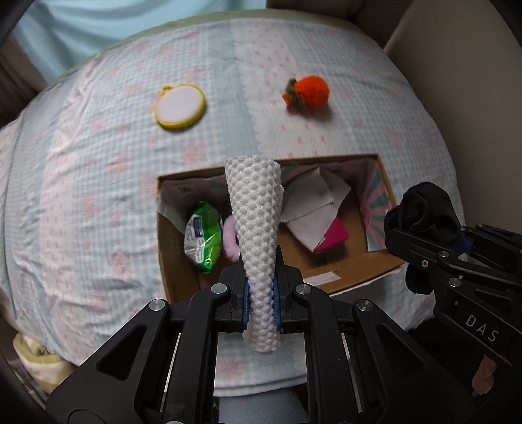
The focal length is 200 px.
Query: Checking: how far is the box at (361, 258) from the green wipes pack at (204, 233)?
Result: Roughly 240 mm.
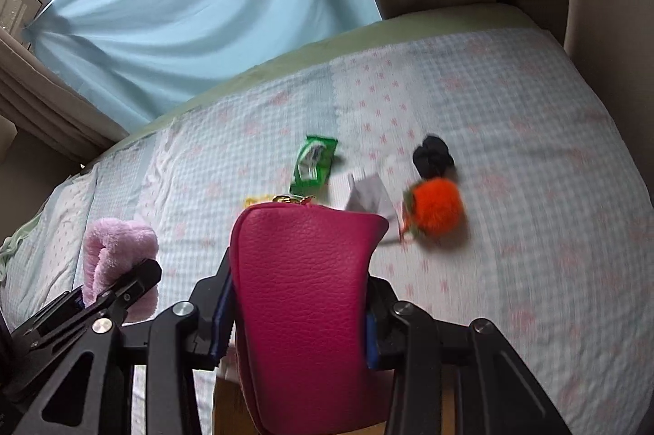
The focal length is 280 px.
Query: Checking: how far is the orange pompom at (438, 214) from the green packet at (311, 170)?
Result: Roughly 210 mm.
